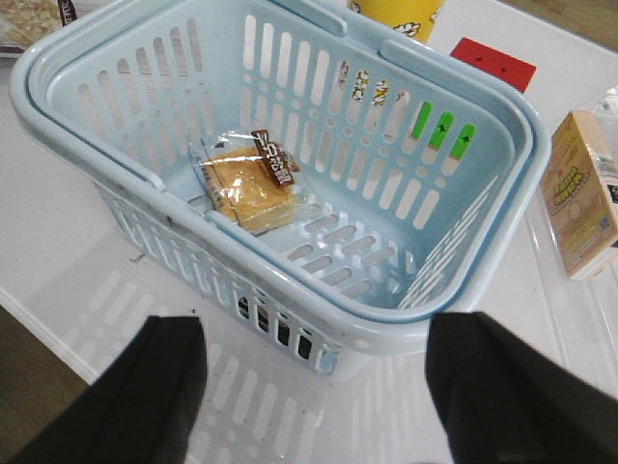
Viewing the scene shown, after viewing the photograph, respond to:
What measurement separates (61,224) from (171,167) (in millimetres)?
114

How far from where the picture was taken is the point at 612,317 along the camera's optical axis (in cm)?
45.9

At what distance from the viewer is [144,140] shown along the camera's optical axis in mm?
423

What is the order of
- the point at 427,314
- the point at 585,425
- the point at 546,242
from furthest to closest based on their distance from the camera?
the point at 546,242 → the point at 427,314 → the point at 585,425

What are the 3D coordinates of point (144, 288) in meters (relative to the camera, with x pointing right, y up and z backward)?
(-0.144, -0.060, -0.424)

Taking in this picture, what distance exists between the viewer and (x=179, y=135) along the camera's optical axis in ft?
1.509

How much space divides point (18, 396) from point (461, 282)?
3.848ft

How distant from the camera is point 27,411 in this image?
1071mm

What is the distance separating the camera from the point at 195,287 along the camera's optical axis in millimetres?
417

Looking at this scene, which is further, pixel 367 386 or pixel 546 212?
pixel 546 212

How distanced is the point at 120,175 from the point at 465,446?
23.0 centimetres

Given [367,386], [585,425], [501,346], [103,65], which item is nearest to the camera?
[585,425]

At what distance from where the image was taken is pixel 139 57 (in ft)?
1.224

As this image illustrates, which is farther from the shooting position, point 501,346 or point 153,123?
point 153,123

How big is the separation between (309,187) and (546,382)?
42.6 cm

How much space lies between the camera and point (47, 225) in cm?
45.0

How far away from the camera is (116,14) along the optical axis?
33.9 centimetres

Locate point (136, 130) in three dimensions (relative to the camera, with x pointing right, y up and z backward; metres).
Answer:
(-0.145, 0.077, -0.409)

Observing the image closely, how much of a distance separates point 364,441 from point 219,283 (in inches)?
6.56

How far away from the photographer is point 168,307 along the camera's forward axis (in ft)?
1.369

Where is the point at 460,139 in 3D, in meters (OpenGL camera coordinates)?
(0.120, 0.063, -0.372)

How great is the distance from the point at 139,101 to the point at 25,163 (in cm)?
18.0
